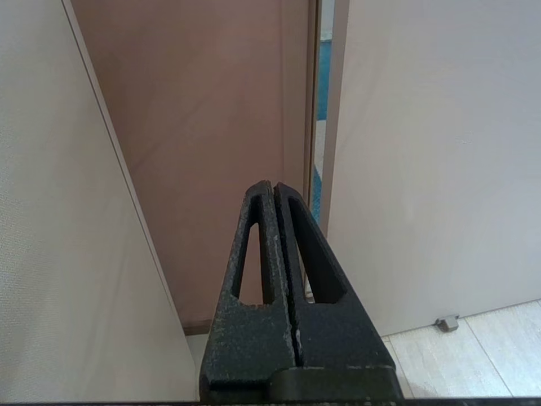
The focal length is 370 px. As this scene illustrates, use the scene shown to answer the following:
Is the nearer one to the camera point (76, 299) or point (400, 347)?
point (76, 299)

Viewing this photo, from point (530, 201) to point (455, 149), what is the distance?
8.85 inches

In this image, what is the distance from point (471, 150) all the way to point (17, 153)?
0.573 m

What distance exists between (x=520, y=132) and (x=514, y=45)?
14.6cm

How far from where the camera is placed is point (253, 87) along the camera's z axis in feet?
1.777

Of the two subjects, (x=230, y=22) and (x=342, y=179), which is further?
(x=342, y=179)

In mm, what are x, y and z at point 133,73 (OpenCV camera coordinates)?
(-190, -179, 499)

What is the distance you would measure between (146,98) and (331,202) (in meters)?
0.321

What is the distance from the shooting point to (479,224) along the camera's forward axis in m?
0.692

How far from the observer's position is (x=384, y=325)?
0.893m

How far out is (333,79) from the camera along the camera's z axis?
47.4 centimetres

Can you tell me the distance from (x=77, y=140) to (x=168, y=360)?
0.425 metres

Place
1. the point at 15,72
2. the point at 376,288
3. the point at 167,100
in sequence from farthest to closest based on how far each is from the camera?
the point at 376,288
the point at 167,100
the point at 15,72

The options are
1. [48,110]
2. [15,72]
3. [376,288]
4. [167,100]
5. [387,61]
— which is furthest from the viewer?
[376,288]

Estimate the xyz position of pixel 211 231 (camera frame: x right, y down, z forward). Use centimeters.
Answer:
(-11.8, 5.6, 73.0)

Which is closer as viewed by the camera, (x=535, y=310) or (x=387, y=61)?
(x=387, y=61)

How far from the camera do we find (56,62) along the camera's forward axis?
12.78 inches

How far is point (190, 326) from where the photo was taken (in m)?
0.945

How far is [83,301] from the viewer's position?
0.325m

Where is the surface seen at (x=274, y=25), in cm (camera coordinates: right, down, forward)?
(0.5, -23.3, 49.0)

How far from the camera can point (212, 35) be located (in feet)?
1.589

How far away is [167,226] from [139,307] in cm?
23.3

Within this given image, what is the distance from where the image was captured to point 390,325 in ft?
2.931
